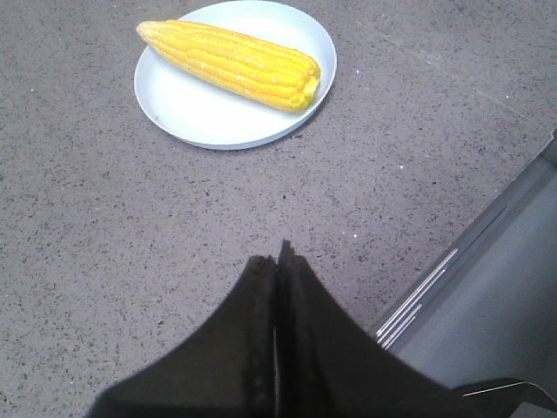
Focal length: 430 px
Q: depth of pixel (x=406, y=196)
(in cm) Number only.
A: 32.3
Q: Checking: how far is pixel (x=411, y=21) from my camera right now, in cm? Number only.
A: 42.7
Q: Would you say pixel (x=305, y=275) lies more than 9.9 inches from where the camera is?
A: No.
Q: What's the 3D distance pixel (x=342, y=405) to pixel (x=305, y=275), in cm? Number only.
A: 5.1
